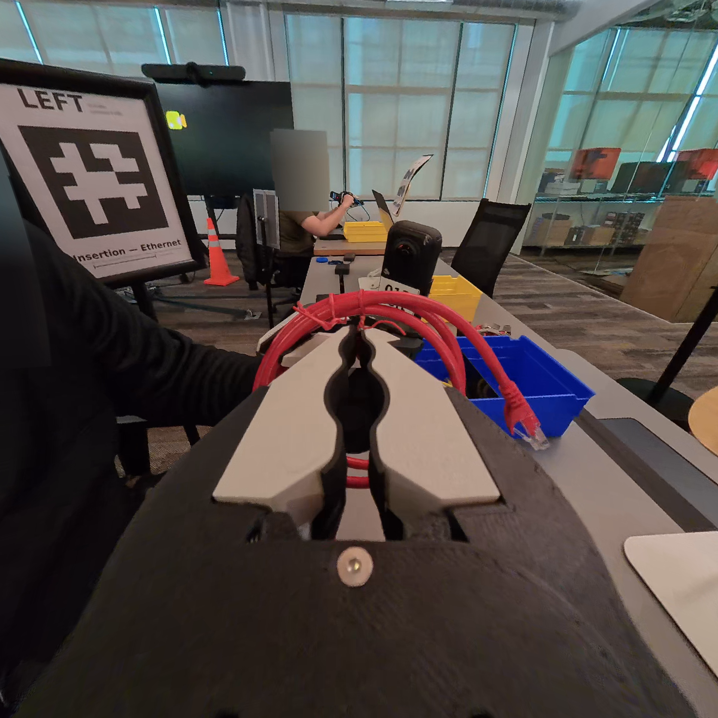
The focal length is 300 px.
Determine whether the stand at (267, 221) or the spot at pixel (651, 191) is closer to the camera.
The stand at (267, 221).
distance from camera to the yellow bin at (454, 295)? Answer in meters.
Approximately 0.932 m.
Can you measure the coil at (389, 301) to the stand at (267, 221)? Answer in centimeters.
Approximately 189.6 cm.
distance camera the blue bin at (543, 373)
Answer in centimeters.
Approximately 58.2 cm.
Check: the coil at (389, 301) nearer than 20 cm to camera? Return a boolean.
True
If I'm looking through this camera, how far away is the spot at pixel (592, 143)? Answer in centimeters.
Approximately 431.2 cm.
